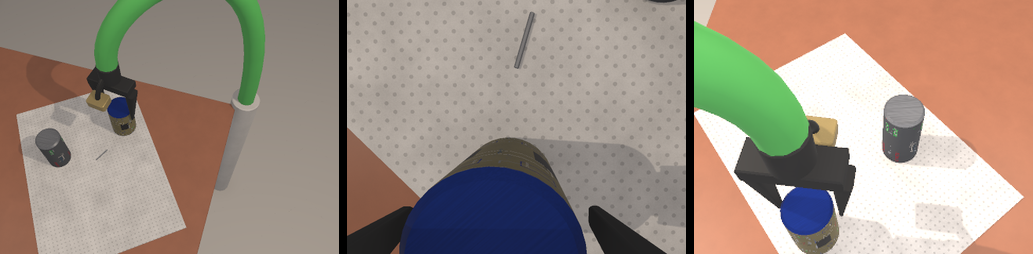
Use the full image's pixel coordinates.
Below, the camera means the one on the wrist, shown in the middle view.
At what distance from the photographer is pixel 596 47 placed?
0.186 m

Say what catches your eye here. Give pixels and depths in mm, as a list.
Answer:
- can (495, 207): 84 mm

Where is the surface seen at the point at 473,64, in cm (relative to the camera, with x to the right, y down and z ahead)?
(-3.5, -5.2, 19.0)

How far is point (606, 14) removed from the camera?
0.185 m

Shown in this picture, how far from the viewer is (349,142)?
20.0 centimetres

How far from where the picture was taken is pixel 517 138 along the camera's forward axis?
0.633 feet

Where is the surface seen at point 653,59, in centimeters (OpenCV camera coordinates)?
(11.1, -5.4, 18.6)

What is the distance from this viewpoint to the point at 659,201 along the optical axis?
0.193 meters

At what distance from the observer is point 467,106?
0.632 ft

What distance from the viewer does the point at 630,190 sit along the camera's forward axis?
193mm

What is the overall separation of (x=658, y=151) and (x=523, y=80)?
126 mm

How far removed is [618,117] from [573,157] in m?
0.050

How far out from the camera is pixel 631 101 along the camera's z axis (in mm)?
188

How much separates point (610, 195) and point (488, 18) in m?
0.179

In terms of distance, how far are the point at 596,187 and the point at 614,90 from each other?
3.25 inches
